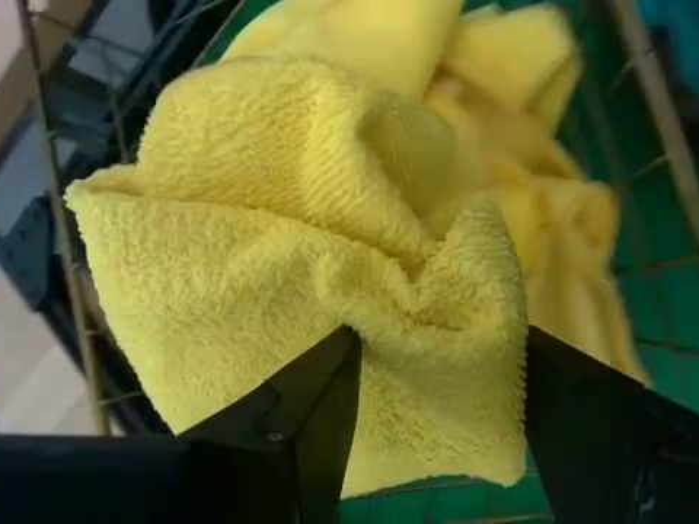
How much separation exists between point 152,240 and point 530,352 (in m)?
0.09

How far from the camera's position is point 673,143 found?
0.394ft

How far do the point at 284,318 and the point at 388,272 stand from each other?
27mm

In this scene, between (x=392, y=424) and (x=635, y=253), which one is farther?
(x=635, y=253)

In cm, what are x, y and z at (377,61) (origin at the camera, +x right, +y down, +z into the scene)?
(0.9, -6.5, 15.2)

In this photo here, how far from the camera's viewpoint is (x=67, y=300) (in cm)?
34.5

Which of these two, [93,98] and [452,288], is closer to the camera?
[452,288]

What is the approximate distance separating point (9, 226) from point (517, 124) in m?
0.41

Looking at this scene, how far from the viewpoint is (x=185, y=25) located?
32.0cm

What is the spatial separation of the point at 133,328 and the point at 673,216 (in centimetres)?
23.8

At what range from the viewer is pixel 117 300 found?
0.12 m

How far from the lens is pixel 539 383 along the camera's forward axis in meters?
0.09

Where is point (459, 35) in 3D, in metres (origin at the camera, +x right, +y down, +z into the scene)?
(0.039, -0.080, 0.165)

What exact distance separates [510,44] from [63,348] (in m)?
0.34

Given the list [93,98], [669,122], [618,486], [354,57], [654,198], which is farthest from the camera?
[93,98]

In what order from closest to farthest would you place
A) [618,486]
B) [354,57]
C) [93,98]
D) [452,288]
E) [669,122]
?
[618,486] < [452,288] < [669,122] < [354,57] < [93,98]

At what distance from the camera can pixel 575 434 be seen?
0.236ft

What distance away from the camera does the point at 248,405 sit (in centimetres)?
6.8

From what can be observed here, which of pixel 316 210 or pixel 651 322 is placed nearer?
pixel 316 210

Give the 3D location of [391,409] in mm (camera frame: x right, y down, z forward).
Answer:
(9, 33, 105)

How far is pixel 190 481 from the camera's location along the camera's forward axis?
36 mm

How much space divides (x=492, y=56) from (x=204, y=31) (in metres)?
0.23

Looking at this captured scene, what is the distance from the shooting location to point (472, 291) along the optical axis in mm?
97
